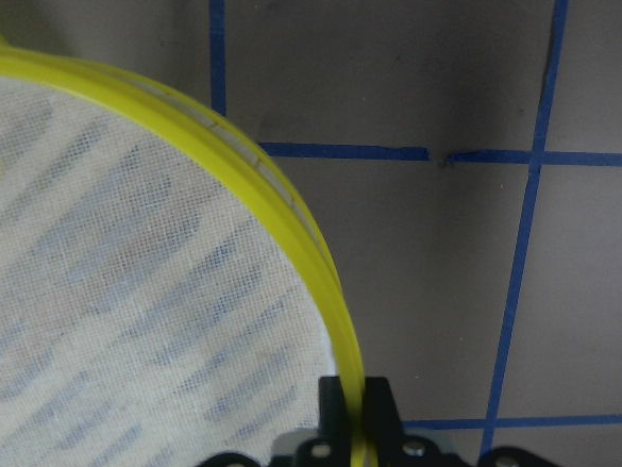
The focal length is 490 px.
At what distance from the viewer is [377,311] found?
39.7 centimetres

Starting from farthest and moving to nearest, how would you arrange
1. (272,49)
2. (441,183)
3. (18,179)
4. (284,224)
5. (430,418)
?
1. (430,418)
2. (441,183)
3. (272,49)
4. (18,179)
5. (284,224)

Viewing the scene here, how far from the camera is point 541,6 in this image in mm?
334

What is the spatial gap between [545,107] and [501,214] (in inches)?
3.33

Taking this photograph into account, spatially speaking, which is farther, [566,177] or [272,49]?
[566,177]

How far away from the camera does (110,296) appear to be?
169mm

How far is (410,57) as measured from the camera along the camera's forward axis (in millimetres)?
338

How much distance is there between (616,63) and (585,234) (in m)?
0.131

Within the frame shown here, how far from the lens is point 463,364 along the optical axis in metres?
0.419

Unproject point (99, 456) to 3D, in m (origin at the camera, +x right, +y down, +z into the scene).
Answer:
(-0.079, 0.084, 0.187)

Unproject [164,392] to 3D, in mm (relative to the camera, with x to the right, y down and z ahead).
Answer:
(-53, 57, 180)

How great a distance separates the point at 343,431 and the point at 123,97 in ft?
0.328

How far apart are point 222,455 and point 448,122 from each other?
0.302 m

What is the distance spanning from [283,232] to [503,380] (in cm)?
36.5

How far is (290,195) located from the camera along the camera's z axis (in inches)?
5.73

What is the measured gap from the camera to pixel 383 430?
0.125m

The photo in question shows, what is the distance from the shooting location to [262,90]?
0.338 meters

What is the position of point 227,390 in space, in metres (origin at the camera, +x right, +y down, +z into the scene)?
(-0.030, 0.057, 0.179)

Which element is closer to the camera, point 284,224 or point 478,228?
point 284,224

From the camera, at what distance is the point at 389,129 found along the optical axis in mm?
353

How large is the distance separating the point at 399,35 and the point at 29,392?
0.968ft

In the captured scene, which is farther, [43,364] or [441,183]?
[441,183]

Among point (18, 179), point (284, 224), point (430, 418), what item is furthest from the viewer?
point (430, 418)
